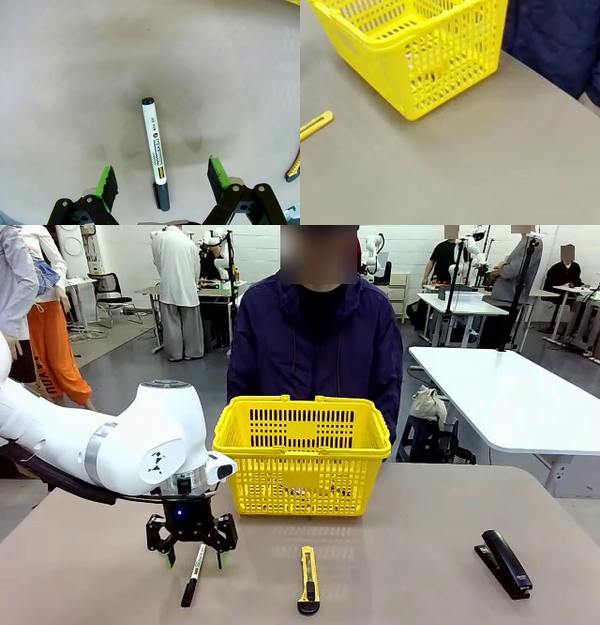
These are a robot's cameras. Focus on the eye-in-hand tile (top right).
Prompt: Tell me whether the surface at (311,222) is closer to the camera than the surface at (437,12). True or false?
Response: True.

Prompt: Estimate the real-world distance between the surface at (510,208) and the surface at (319,197). [metres]
Response: ~0.283 metres

Prompt: If I drew a straight line from the surface at (344,28) to the surface at (311,222), how long would it be, in metres?
Response: 0.285 metres

Prompt: how far apart the surface at (437,12) and the surface at (390,49)
[metres]
Response: It's about 0.327 metres.

Prompt: What's the distance from my viewpoint to the surface at (390,49), in metres?
Response: Estimated at 0.529 metres.

Prompt: Taking the surface at (344,28) as the closer one, how much farther is the surface at (321,114), in metres?
Response: The surface at (321,114) is 0.152 metres farther back.

Prompt: Work out how far the surface at (319,197) is from the camera's viewpoint. [metres]
Response: The depth is 0.600 metres.

Prompt: Less than 0.27 metres between the lens and the surface at (510,208)? True or false?
Response: False.

